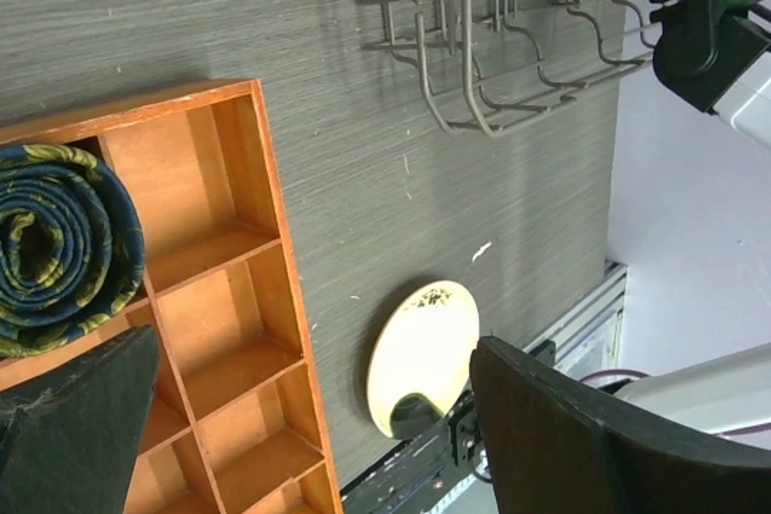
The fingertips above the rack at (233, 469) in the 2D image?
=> yep
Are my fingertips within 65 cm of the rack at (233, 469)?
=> yep
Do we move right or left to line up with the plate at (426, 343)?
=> right
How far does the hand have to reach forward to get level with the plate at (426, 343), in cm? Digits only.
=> 20.0
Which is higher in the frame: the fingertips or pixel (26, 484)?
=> the fingertips
